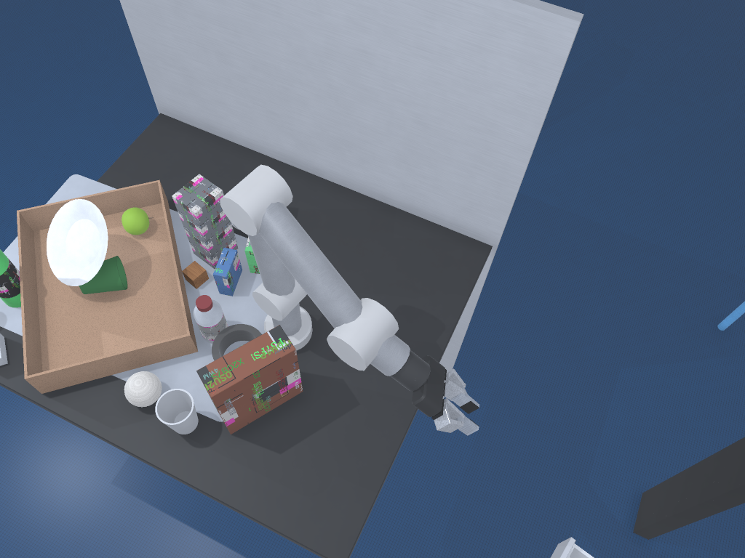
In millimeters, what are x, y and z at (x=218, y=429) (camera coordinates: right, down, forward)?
(-290, 284, 1181)

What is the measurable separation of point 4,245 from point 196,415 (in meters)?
1.70

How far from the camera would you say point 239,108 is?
56.81 inches

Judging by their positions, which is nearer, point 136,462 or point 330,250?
point 330,250

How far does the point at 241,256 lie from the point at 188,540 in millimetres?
1017

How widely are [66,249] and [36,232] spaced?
0.16m

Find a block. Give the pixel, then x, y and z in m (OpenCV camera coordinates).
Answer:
(195, 275), at (-0.371, -0.008, 1.312)

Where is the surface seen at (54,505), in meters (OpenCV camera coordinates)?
(-0.980, 0.697, 1.926)

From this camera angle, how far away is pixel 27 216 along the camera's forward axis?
1.35 metres

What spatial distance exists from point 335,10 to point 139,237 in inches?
26.00

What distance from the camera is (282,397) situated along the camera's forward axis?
1.18 m

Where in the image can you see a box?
(204, 219)

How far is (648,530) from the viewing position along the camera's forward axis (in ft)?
6.13

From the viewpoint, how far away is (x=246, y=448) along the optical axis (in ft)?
3.82

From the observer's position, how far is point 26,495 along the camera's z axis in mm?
1938

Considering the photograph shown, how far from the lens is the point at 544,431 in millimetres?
2101

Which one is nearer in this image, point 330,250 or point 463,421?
point 463,421

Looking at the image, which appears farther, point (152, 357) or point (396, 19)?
point (152, 357)

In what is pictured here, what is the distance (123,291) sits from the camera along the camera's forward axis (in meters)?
1.32
